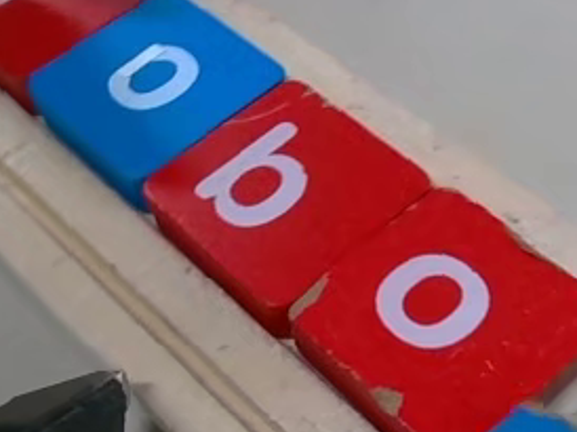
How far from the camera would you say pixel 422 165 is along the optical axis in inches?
5.00

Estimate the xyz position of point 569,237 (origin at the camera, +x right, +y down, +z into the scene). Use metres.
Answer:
(0.041, 0.003, 0.118)

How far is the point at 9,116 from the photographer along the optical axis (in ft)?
0.47

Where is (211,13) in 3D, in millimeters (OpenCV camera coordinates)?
(-13, -35, 152)

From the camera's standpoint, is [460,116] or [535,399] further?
[460,116]

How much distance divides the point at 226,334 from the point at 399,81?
5.5cm

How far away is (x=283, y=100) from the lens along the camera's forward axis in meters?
0.13

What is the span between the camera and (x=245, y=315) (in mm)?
116

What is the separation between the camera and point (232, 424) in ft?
0.35

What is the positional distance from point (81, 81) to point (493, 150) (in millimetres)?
67

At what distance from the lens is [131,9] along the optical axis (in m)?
0.15

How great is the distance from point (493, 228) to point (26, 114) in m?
0.08

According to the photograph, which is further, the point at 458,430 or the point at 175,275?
the point at 175,275

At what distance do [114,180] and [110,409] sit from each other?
0.157 ft

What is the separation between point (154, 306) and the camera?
0.12 m

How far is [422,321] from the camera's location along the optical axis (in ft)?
0.35

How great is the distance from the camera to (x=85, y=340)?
0.393 feet

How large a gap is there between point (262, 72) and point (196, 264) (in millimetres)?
34

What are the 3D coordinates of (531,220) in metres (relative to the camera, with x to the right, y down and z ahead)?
(0.036, 0.001, 0.120)

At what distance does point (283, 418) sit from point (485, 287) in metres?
0.03

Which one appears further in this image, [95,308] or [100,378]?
[95,308]
